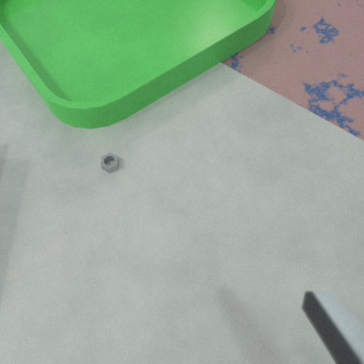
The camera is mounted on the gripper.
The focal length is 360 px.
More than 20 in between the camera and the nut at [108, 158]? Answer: No
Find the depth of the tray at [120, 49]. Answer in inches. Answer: The camera is 13.1 in from the tray at [120, 49].
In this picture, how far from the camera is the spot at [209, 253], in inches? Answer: Somewhere near 9.6 in.
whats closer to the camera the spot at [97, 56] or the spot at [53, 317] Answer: The spot at [53, 317] sits closer.
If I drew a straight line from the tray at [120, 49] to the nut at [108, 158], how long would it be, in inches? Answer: 4.7 in
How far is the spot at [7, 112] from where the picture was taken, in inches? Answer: Estimated at 11.9 in.
